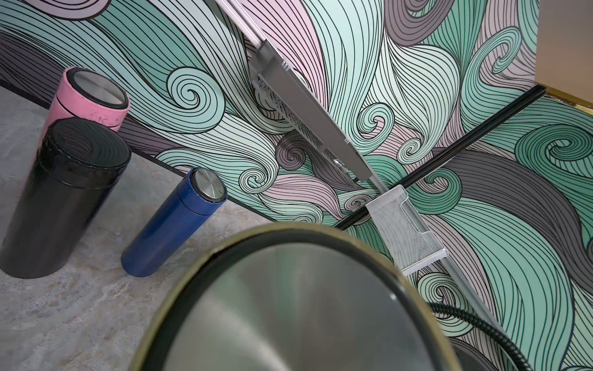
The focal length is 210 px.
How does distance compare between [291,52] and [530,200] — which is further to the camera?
[530,200]

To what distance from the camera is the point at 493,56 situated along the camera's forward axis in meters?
0.600

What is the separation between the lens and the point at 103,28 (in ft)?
1.292

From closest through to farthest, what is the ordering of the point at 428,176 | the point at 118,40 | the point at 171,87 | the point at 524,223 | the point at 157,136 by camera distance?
the point at 118,40 < the point at 171,87 < the point at 157,136 < the point at 524,223 < the point at 428,176

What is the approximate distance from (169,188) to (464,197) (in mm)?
934

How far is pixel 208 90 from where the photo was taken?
1.662 ft

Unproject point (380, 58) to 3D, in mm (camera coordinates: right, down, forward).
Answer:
(229, -318, 539)

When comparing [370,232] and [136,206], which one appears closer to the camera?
[136,206]

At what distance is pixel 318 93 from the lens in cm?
56.5

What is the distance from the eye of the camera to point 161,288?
0.392 meters

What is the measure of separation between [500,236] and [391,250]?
0.307 metres

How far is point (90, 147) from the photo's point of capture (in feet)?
0.681

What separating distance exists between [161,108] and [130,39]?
136 millimetres

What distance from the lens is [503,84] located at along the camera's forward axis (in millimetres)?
669

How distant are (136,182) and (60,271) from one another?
21.4 cm

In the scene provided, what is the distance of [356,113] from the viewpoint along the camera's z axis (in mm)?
627

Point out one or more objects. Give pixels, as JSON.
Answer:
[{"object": "steel lid", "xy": [298, 305]}]

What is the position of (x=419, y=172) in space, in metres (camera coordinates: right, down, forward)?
(0.509, -0.062, 0.831)
